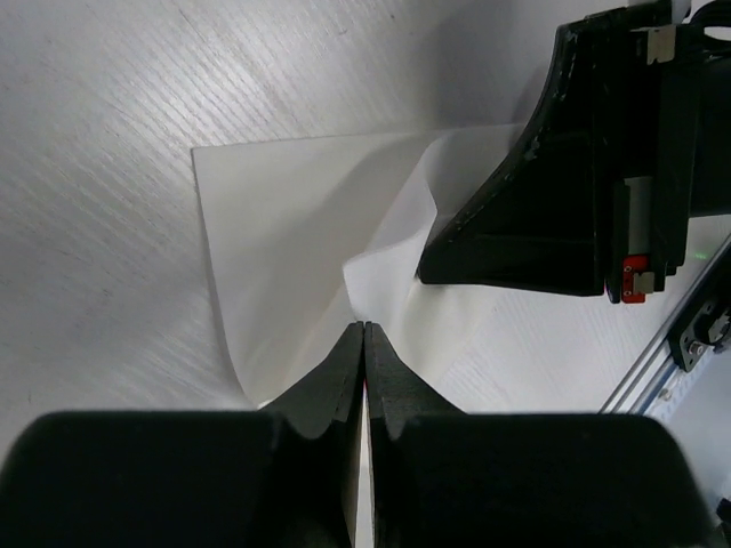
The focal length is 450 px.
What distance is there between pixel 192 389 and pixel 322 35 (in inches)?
5.86

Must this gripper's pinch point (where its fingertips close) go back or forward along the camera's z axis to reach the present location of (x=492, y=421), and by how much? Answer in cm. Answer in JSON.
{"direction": "back", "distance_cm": 11.6}

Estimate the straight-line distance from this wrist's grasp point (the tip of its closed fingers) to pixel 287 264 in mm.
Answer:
55

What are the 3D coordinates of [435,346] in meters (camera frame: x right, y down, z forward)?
(0.043, 0.034, 0.237)

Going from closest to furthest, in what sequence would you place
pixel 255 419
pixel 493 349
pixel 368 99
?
pixel 255 419 < pixel 368 99 < pixel 493 349

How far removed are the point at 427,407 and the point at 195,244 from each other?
0.121 metres

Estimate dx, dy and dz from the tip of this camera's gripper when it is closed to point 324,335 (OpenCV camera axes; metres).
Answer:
(-0.012, 0.008, 0.062)

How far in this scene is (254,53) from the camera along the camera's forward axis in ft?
0.523

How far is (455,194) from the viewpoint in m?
0.224

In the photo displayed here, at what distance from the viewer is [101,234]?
154 mm

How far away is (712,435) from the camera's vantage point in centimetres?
56.8

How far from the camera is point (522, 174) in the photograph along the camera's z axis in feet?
0.562

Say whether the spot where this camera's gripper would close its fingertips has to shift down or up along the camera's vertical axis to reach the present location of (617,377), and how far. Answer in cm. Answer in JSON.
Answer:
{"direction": "down", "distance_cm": 6.5}

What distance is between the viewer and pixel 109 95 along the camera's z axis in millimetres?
143

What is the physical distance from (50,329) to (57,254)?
0.027 m

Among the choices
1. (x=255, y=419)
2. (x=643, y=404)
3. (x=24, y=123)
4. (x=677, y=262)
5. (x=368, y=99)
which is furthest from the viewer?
(x=643, y=404)

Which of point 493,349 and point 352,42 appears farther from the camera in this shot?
point 493,349

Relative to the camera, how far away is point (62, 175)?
143 millimetres

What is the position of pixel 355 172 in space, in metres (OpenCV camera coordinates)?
(0.001, -0.047, 0.194)

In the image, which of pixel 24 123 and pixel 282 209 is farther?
pixel 282 209

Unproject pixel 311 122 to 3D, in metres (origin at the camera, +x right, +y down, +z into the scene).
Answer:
(-0.017, -0.062, 0.177)

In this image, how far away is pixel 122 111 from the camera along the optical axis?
146 mm

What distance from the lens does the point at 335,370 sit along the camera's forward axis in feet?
0.333

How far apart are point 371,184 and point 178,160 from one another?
0.263 feet

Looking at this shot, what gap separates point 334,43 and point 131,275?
0.115 m

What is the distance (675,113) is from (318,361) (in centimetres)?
16.7

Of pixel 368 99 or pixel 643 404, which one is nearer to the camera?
pixel 368 99
